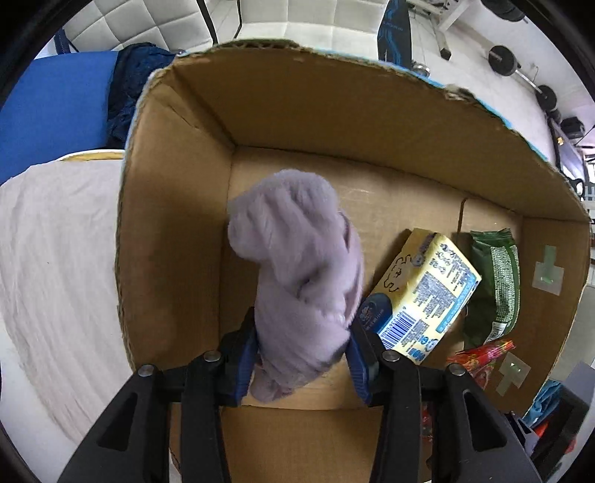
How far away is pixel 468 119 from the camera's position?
61mm

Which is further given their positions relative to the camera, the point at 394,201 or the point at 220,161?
the point at 394,201

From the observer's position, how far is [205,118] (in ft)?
0.299

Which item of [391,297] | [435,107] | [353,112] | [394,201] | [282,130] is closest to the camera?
[435,107]

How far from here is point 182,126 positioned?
0.076 meters

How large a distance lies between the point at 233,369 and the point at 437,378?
0.243ft

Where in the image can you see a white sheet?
[56,242]

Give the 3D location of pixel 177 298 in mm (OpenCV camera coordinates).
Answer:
(-60, 23, 100)

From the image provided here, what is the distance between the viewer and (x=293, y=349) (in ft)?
0.295

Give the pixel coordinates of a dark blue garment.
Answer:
(137,81)

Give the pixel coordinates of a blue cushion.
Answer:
(56,111)

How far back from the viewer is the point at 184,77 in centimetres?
5.7

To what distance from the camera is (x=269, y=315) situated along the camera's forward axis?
0.092 meters

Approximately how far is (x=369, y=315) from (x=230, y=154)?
14.7cm

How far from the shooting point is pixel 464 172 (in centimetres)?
12.1

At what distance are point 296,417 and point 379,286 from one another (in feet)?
0.489

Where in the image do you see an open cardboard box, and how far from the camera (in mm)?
(177,223), 93 mm

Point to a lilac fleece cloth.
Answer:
(298,253)

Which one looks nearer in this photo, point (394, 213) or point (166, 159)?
point (166, 159)

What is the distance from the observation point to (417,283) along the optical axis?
5.13 inches

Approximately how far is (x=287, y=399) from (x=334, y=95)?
9.18 inches

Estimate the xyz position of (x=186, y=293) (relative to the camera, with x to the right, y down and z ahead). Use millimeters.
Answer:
(-60, 23, 111)
